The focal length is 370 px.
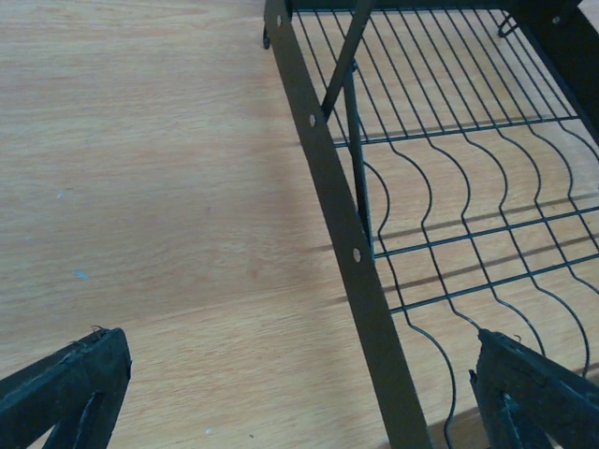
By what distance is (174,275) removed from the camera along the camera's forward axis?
0.799 ft

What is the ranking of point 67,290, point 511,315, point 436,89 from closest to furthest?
point 67,290, point 511,315, point 436,89

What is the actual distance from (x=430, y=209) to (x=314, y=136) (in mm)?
118

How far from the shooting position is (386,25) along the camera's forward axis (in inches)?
14.65

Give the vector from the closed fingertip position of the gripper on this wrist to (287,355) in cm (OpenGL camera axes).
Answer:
(-0.6, -5.3, -14.1)

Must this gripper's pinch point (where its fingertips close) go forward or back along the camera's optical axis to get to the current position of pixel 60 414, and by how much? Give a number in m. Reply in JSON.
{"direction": "back", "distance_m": 0.025}

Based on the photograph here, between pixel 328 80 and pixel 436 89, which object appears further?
pixel 436 89

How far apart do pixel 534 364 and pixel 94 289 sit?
0.781 ft

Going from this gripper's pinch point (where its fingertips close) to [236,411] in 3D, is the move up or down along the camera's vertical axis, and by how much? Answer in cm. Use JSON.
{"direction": "down", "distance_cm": 8.0}

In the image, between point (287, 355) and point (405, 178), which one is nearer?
point (287, 355)

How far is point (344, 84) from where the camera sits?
20.4 centimetres

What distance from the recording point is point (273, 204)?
10.91 inches

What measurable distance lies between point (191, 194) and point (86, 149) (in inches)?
3.32

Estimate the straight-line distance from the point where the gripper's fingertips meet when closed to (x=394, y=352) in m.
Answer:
0.11

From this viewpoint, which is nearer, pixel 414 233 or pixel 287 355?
pixel 287 355

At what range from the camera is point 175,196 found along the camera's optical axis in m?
0.27

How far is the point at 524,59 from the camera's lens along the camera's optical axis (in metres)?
0.39

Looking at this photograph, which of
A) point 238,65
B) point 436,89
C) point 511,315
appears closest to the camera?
point 511,315

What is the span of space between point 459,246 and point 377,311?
130mm

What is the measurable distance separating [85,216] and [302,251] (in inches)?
5.97

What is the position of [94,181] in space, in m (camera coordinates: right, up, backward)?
(-0.144, 0.029, -0.259)

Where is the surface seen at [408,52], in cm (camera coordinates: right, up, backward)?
(11.3, 17.0, -36.7)

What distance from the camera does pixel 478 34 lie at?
400mm

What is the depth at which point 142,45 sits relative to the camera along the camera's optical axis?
315 millimetres

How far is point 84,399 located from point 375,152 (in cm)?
27.9

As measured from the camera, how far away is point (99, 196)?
255 mm

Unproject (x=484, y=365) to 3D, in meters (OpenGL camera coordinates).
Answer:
(0.046, -0.035, -0.088)
